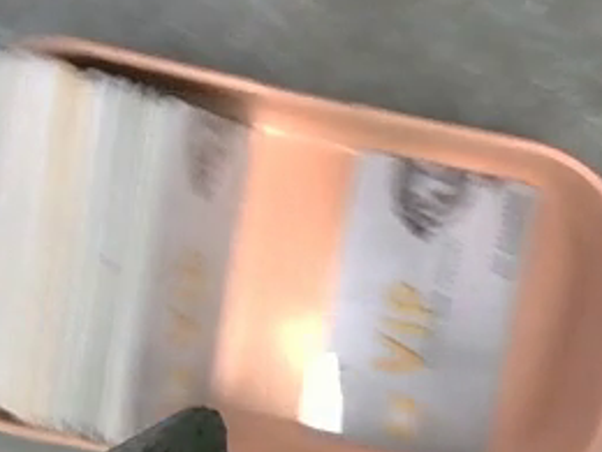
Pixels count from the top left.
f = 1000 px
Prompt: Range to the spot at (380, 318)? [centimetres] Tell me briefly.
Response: Along the camera's viewing axis, the spot at (380, 318) is 29.5 cm out.

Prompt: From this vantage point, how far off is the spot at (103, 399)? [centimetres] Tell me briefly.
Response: From the viewpoint of this photo, the spot at (103, 399) is 25.5 cm away.

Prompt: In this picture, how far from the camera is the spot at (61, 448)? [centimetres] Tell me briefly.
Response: The range from the camera to the spot at (61, 448) is 31.7 cm.

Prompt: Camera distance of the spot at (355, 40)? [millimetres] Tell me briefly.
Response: The spot at (355, 40) is at a depth of 304 mm.

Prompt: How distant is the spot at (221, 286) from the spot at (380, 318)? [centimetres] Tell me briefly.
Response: The real-world distance between the spot at (380, 318) and the spot at (221, 286) is approximately 4.6 cm.

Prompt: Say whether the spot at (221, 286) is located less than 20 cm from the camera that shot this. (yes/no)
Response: No

